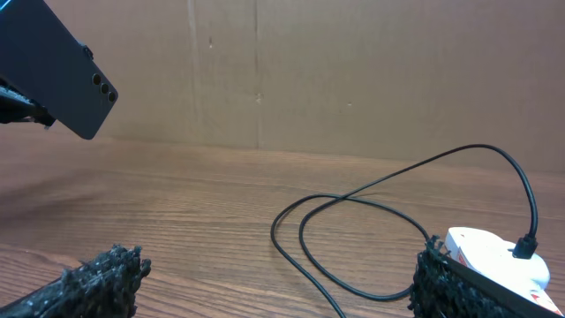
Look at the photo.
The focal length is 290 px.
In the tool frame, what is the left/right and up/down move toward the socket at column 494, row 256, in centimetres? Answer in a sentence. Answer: The sideways and vertical offset from the gripper's axis to the socket at column 494, row 256 is 20.7 cm to the right and 13.0 cm down.
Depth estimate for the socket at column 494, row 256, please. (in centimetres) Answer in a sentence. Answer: The camera is 27.5 cm from the socket at column 494, row 256.
